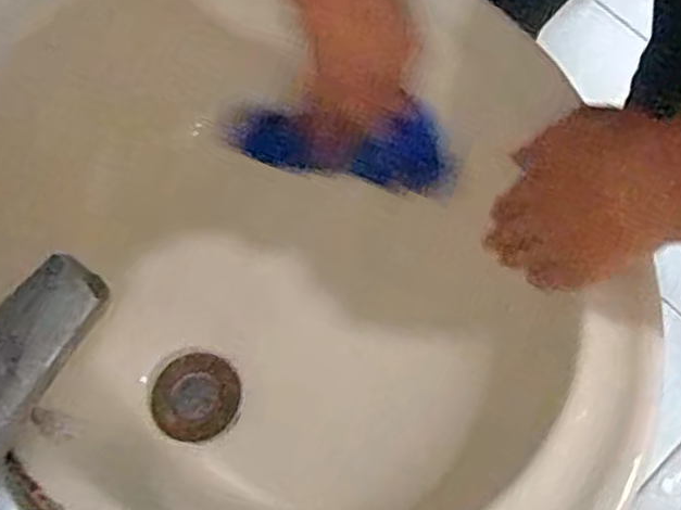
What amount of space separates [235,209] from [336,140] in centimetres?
8.9

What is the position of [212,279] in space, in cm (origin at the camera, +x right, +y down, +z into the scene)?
(-8.6, 1.7, 57.0)

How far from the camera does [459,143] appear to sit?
50.8 centimetres

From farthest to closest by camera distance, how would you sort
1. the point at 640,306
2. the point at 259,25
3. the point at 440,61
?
the point at 259,25 > the point at 440,61 > the point at 640,306

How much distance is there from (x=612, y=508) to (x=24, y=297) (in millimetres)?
278

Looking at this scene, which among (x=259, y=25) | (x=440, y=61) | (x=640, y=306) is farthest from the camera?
(x=259, y=25)

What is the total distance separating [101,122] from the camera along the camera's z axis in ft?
1.776

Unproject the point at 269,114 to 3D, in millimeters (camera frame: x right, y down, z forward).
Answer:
(-46, -97, 555)

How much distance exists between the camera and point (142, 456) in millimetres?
534

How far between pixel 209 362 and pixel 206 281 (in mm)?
56

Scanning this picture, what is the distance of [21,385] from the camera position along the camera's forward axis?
355 mm

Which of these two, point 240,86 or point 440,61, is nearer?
point 440,61

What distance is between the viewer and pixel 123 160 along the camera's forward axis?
1.811ft

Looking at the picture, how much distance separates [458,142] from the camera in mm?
508

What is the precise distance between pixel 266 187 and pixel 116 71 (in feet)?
0.401

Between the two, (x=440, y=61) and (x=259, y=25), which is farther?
(x=259, y=25)

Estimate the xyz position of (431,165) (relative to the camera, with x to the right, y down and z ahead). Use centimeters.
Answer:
(6.1, -5.9, 51.5)

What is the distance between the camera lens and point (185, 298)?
56.5cm

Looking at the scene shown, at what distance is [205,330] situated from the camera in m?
0.564

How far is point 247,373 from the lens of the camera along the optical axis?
0.558 m

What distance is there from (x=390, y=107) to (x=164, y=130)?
156 mm

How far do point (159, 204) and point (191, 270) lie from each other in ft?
0.165
